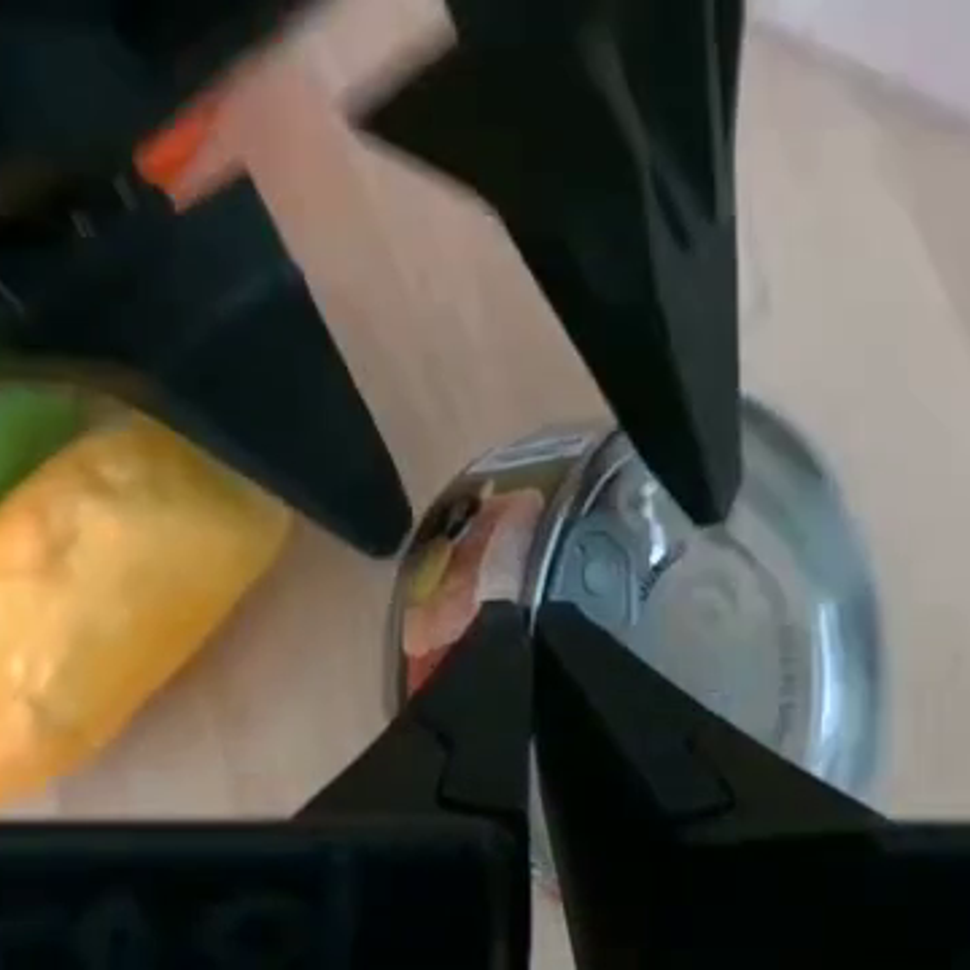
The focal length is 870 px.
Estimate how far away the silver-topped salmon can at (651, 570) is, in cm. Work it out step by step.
Real span ~ 7.3 cm
Endpoints: (418, 526), (873, 612)
Apparent span = sqrt((873 - 418)**2 + (612 - 526)**2) = 463 px
Depth = focal length * real span / apparent span = 870 * 7.3 / 463 = 13.7 cm
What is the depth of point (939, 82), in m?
0.190
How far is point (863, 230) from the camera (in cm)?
19.0
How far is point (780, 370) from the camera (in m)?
0.190
